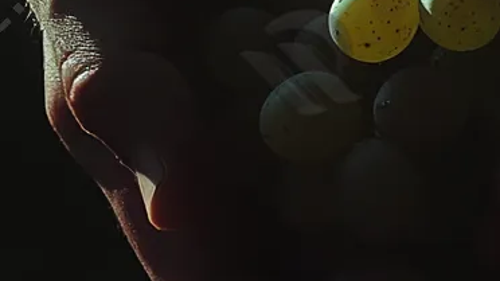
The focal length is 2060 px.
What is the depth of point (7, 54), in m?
0.538
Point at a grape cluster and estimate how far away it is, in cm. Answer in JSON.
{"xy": [457, 74], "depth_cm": 40.4}
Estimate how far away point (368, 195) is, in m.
0.389
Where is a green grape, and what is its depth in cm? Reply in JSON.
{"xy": [383, 195], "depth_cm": 38.8}
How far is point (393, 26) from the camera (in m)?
0.395
